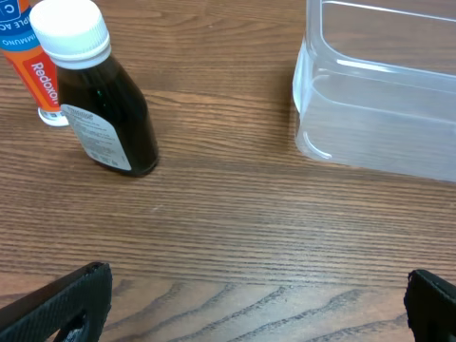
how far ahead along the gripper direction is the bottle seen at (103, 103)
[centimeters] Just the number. 9.3
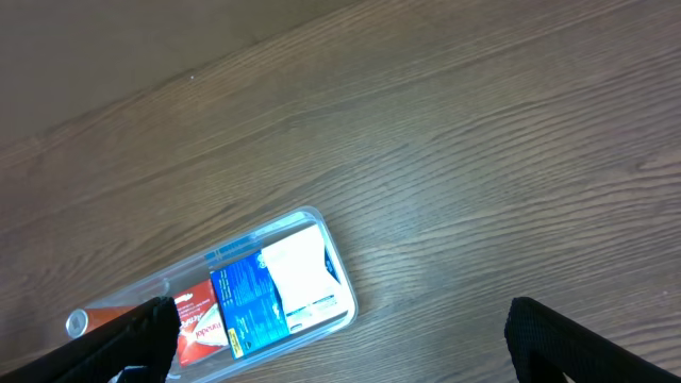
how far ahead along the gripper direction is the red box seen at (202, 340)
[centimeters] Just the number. 24.3
